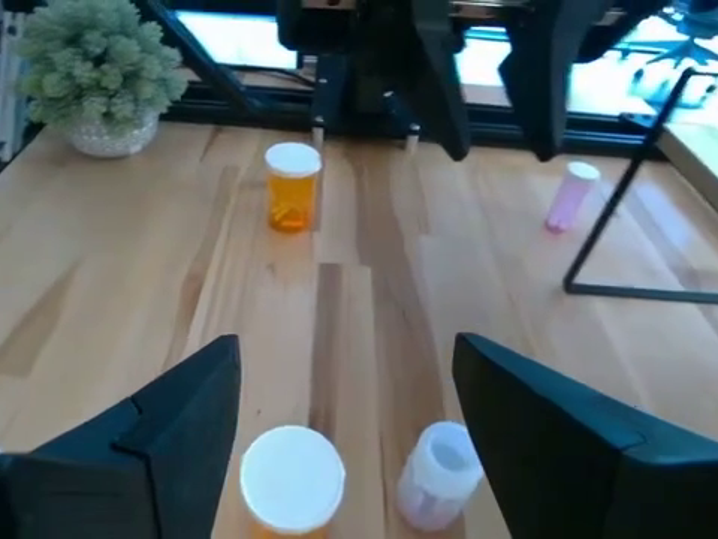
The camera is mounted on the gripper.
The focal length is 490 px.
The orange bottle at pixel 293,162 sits 15.5 in from the camera.
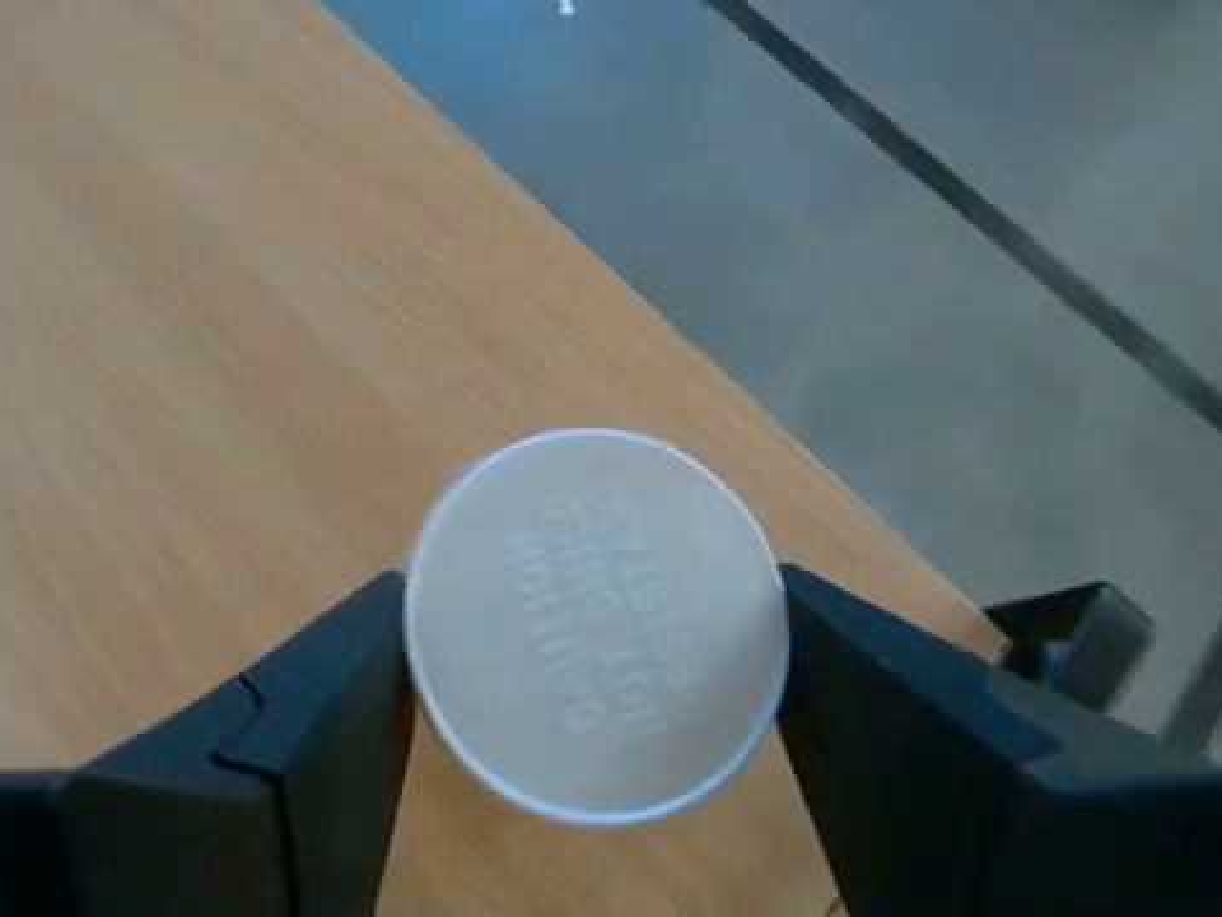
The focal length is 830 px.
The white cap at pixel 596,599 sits 3.7 in from the camera.
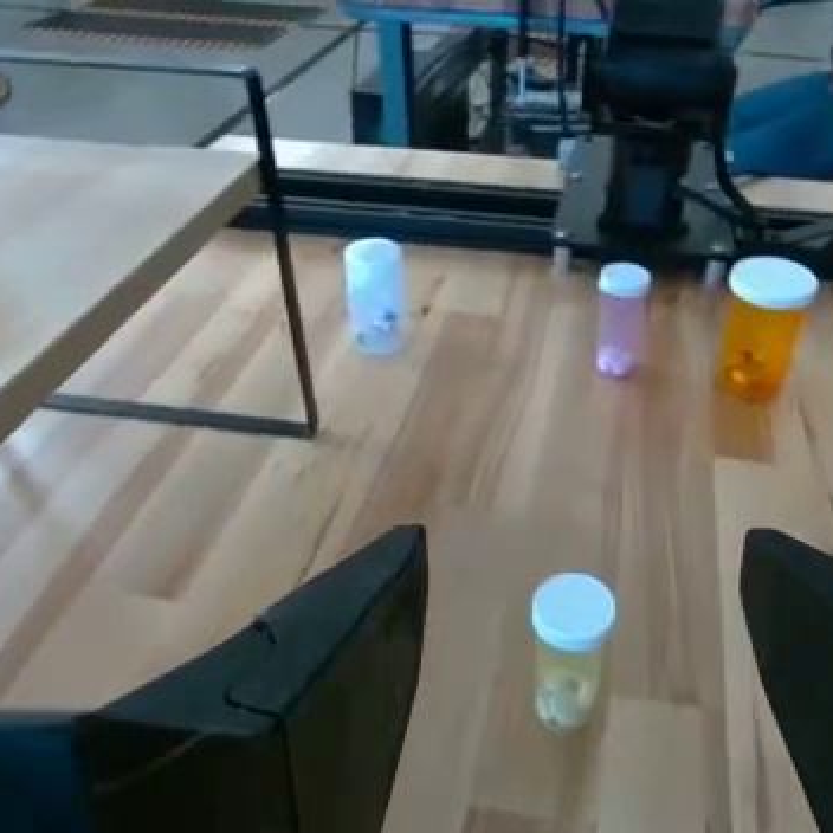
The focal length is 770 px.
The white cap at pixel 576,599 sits 9.8 in from the camera.
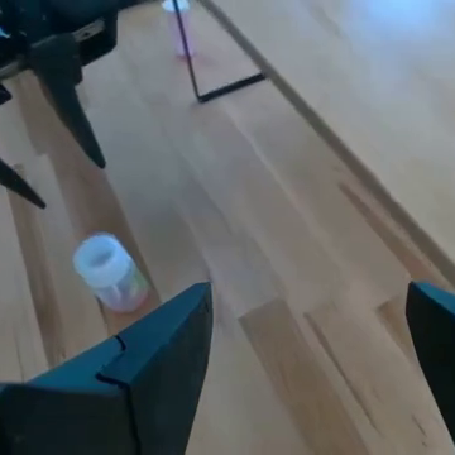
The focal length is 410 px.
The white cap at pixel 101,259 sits 10.4 in from the camera.
